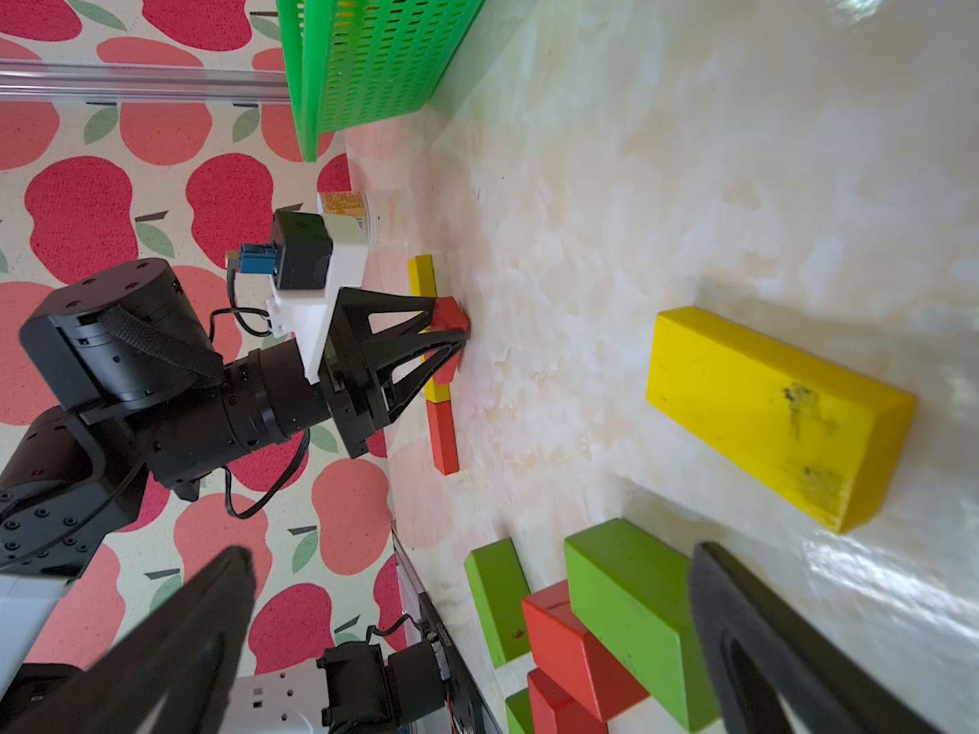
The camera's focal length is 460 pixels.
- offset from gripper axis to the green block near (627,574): Right by 5.6 centimeters; down by 6.1 centimeters.
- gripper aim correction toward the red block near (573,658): Right by 4.5 centimeters; down by 12.0 centimeters.
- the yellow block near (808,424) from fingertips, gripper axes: Right by 7.8 centimeters; up by 1.9 centimeters; forward by 2.1 centimeters.
